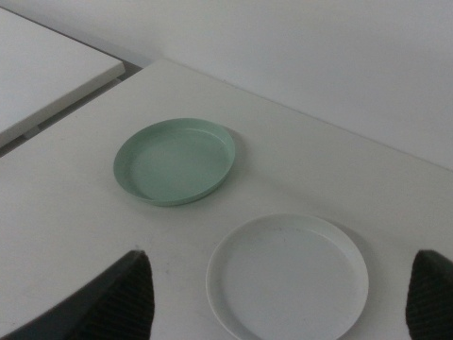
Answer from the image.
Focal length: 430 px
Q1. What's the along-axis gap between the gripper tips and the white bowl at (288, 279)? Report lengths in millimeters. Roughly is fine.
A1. 340 mm.

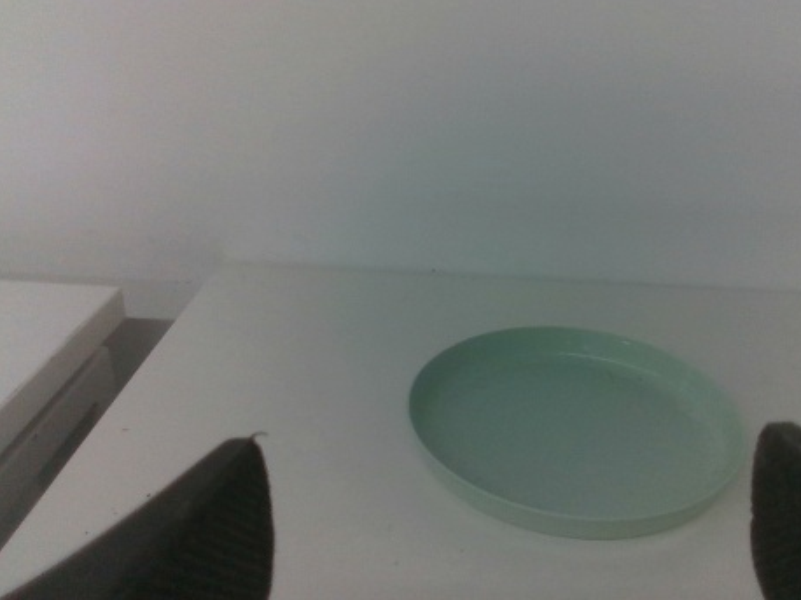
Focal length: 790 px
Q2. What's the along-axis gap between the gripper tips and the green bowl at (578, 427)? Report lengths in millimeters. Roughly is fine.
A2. 306 mm.

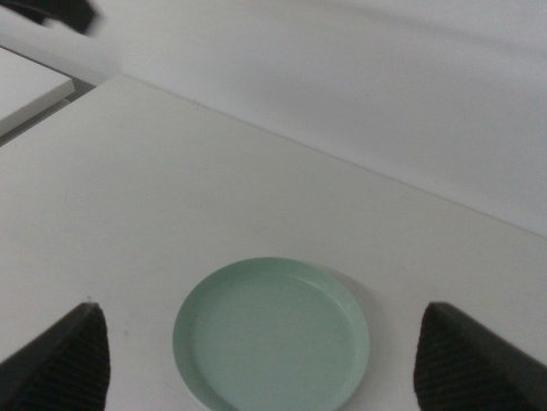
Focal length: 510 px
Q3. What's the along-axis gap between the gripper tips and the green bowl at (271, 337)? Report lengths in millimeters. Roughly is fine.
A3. 337 mm.

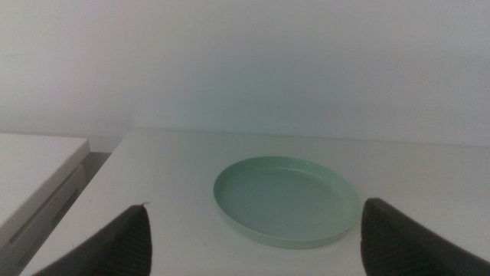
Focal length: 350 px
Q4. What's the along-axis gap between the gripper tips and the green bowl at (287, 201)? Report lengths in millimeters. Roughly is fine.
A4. 305 mm.

